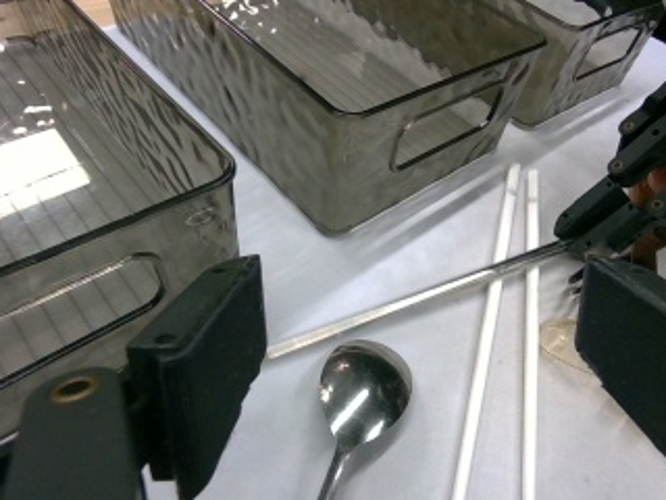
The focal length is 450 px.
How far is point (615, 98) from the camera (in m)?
0.38
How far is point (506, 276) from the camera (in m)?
0.24
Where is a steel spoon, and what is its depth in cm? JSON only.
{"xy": [367, 376], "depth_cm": 18.2}
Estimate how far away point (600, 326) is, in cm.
8.8
